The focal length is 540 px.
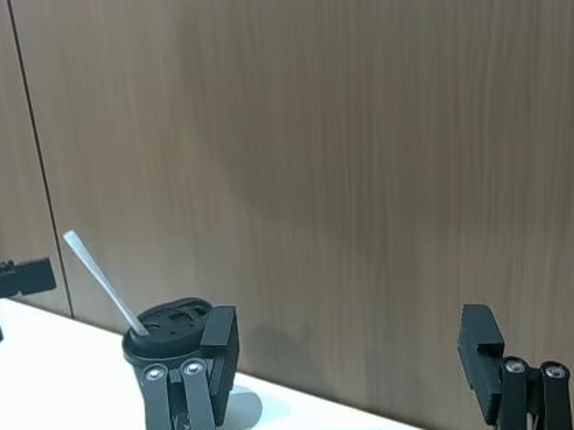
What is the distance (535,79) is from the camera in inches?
13.14

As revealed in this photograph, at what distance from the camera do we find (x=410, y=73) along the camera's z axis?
377 millimetres

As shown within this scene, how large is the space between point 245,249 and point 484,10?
0.969 feet

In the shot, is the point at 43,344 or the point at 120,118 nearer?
the point at 120,118

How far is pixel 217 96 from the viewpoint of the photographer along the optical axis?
47.9 centimetres

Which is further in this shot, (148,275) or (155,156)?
(148,275)

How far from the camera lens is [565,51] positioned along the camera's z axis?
319mm

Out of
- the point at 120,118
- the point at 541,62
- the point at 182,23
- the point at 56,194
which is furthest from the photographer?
the point at 56,194

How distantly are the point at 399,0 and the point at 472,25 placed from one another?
2.12 inches

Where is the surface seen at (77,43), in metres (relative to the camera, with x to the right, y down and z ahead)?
(-0.214, -0.177, 0.558)

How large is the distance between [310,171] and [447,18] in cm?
16.1

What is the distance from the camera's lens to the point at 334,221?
0.452 metres

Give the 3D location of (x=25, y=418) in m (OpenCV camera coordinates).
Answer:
(-0.248, 0.194, 0.522)

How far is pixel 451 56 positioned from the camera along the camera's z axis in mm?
358

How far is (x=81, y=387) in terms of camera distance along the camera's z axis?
563mm

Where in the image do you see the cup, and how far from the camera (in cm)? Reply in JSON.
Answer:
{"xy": [178, 320], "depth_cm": 46.3}

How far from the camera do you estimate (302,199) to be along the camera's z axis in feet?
1.518

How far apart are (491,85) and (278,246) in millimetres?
234
